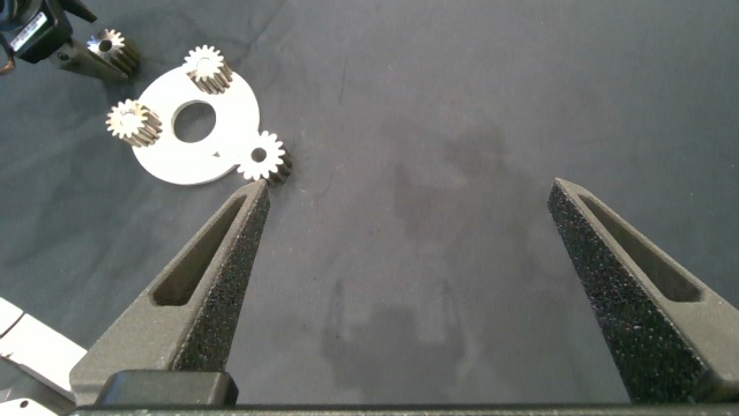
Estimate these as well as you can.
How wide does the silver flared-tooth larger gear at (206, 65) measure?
3.9 cm.
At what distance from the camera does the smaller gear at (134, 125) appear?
37.2 cm.
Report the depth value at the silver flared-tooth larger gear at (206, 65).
38.6 cm.
